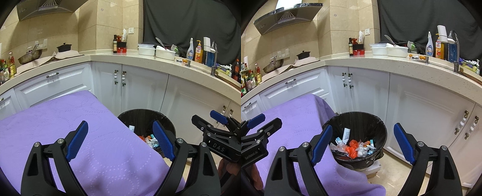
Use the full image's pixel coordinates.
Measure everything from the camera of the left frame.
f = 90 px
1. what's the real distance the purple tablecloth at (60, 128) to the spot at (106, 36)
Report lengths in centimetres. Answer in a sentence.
From the purple tablecloth at (60, 128) to the spot at (106, 36) it is 109.3 centimeters.
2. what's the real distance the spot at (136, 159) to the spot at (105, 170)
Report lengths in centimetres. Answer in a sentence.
From the spot at (136, 159) to the spot at (105, 170) it is 7.7 centimeters.
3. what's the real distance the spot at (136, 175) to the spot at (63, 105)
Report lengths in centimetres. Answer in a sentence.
From the spot at (136, 175) to the spot at (63, 105) it is 38.6 centimeters.
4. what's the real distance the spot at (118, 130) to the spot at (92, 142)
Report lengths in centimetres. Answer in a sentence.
From the spot at (118, 130) to the spot at (92, 142) it is 8.5 centimeters.
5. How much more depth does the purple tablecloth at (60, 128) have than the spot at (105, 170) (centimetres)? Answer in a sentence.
The additional distance from the camera to the purple tablecloth at (60, 128), beyond the spot at (105, 170), is 9.2 centimeters.
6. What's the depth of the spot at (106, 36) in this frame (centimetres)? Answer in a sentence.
The z-distance from the camera to the spot at (106, 36) is 94.4 centimeters.
